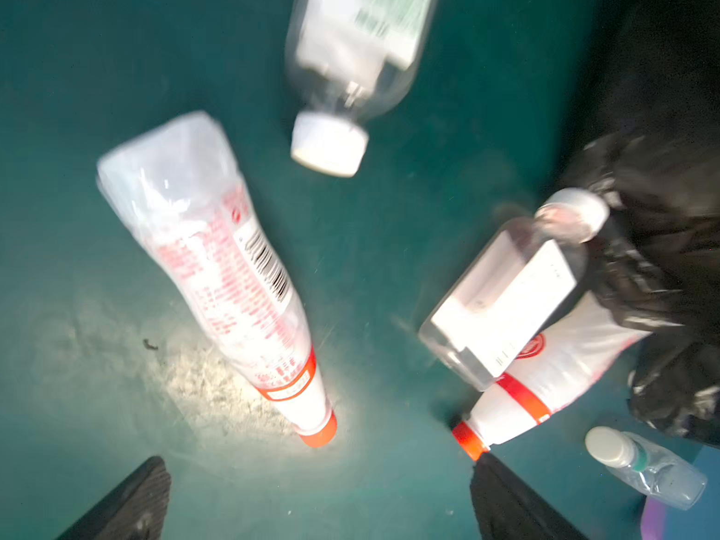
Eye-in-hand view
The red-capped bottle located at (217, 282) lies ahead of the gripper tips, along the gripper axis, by 0.074 m.
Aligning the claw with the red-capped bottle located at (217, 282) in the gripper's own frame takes 0.047 m left and 0.021 m up.
